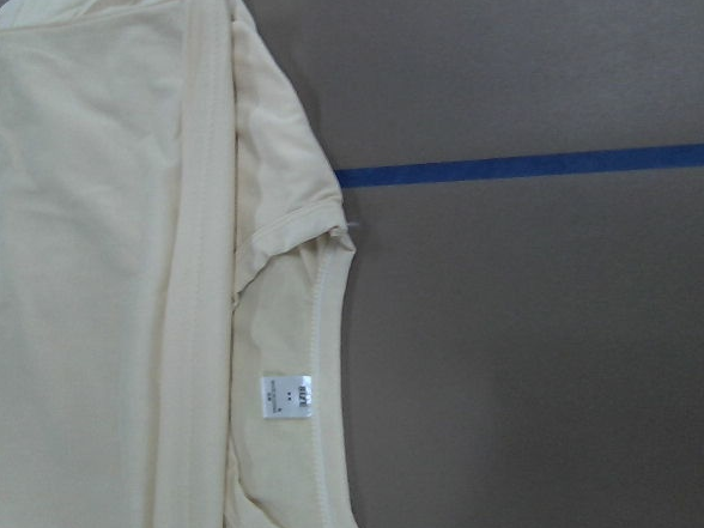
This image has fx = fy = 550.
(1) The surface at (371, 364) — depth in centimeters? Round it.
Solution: 27 cm
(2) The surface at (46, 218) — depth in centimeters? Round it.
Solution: 33 cm
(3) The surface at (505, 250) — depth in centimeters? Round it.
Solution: 26 cm
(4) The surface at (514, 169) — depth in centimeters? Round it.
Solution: 26 cm
